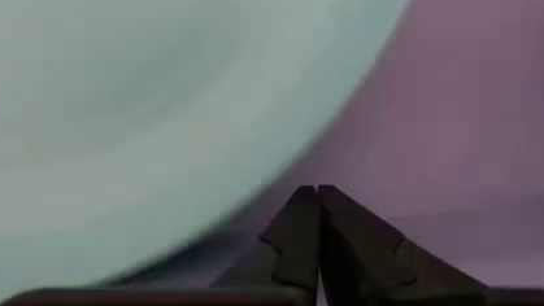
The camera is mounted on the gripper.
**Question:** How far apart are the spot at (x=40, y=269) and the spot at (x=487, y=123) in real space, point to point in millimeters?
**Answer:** They're about 137 mm apart.

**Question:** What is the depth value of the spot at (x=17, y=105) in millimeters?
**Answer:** Maybe 128 mm.

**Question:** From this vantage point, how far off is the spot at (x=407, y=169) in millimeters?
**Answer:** Roughly 128 mm from the viewpoint.

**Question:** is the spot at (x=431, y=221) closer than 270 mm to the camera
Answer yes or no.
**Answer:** Yes.

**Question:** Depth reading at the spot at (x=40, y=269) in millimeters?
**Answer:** Maybe 114 mm.

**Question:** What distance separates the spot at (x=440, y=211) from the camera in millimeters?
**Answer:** Somewhere near 128 mm.

